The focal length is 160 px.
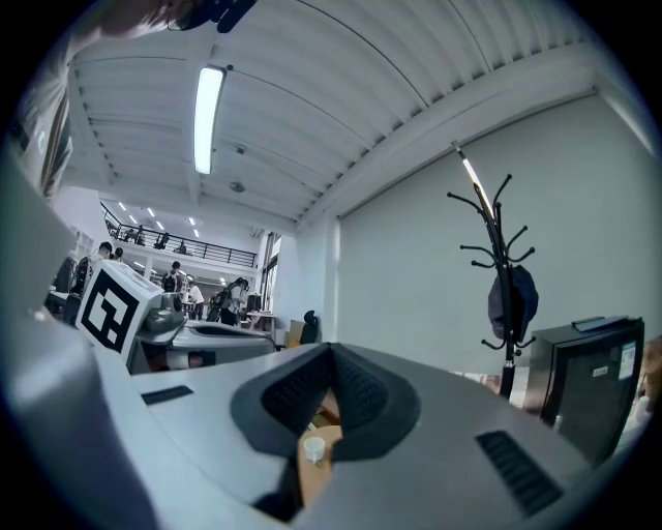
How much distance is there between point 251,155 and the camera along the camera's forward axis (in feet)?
5.174

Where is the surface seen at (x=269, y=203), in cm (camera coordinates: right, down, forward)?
(-112.0, -112.4, 253.1)

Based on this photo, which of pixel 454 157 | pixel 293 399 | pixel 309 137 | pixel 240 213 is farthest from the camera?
pixel 240 213

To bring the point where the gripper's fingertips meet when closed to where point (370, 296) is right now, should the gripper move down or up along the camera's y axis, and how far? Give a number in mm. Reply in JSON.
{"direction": "down", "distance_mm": 256}

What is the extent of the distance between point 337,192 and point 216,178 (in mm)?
1844

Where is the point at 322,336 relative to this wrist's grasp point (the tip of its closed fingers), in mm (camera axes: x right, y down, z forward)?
(-126, 798, 1707)

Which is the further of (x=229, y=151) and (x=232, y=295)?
(x=232, y=295)

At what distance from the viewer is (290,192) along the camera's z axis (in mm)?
2271

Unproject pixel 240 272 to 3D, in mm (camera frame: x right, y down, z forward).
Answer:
(-3213, 191, 4967)

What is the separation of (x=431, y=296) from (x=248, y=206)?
3.075m

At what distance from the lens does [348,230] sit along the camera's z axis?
85.03 inches

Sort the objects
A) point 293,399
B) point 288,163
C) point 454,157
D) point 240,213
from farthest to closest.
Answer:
point 240,213, point 288,163, point 454,157, point 293,399

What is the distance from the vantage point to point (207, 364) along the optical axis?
0.107 m

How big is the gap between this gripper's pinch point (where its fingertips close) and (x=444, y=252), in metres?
1.324

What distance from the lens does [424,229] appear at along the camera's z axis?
4.084 ft

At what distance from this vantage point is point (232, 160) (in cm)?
160.1

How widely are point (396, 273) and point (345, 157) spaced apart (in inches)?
58.97

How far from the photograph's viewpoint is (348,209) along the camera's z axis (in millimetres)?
2188

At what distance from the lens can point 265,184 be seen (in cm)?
209.1

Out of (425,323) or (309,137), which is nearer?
(425,323)

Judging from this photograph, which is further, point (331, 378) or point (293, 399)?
point (331, 378)

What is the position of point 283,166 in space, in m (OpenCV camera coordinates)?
(-0.642, -1.321, 1.787)

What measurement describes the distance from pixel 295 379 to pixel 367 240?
5.981 ft

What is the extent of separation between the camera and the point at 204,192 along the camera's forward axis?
207.6 cm

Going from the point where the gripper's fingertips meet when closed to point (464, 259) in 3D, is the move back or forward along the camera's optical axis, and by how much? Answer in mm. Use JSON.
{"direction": "forward", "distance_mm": 834}

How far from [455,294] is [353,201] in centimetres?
165.2

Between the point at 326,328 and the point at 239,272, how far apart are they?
443.9cm
